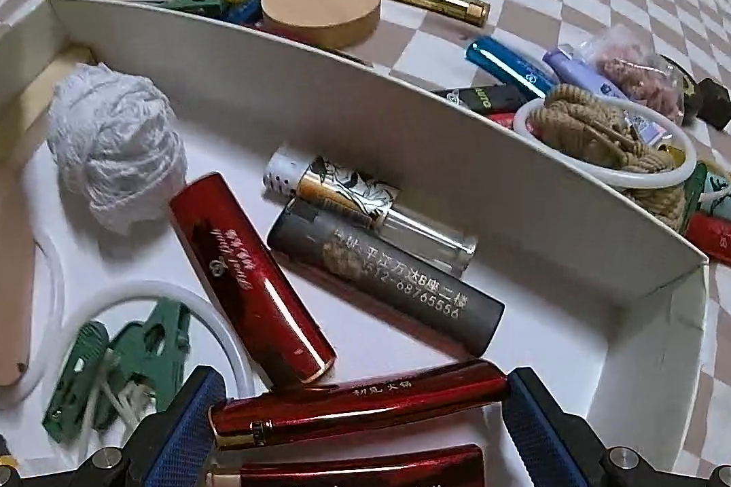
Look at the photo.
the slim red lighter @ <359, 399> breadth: 14 millimeters.
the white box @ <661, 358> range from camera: 104 millimeters.
